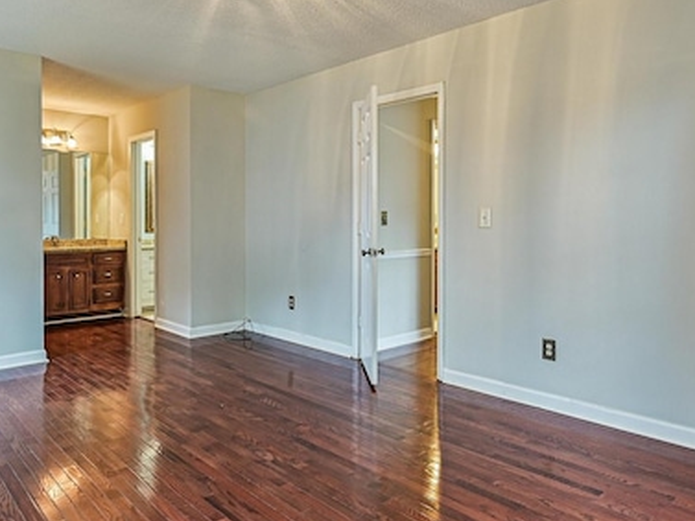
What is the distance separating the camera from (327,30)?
3618 mm

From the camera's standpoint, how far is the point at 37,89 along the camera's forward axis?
4.16m

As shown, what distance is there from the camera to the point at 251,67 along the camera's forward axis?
14.8ft

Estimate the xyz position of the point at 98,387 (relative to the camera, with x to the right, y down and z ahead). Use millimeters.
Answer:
(-1667, 840, 3727)

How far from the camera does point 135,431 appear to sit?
2965mm

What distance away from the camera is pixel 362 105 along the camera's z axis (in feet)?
14.0

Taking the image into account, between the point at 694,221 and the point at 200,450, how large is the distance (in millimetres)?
2631

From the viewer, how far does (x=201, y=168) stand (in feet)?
17.0

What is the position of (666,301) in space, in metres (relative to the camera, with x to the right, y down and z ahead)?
(1.58, 0.19, 2.84)

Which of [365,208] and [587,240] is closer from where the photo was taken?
[587,240]

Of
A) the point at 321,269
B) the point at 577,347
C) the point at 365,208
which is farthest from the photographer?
the point at 321,269

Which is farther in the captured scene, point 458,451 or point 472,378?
point 472,378

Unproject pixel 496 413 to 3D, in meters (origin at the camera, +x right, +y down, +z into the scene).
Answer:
(0.86, 0.88, 3.31)

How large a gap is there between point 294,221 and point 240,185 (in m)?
0.83

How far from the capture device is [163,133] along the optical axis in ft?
18.0

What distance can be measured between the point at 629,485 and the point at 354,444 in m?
1.22

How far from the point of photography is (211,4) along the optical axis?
3.14 metres

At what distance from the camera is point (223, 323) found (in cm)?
545

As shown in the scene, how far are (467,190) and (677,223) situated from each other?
4.06 feet

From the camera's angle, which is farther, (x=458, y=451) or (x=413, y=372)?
(x=413, y=372)

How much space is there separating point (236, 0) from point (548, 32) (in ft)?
5.92

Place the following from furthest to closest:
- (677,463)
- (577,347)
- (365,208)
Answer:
(365,208), (577,347), (677,463)

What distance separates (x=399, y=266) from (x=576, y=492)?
2.71 metres
